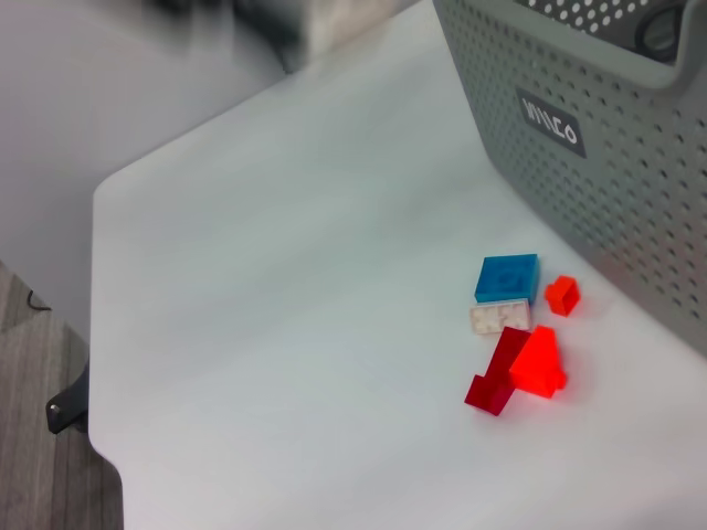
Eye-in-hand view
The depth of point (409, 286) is 42.6cm.
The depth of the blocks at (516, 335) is 35.3cm.
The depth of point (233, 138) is 67.1cm.
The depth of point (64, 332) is 185.4cm.
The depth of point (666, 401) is 30.8cm.
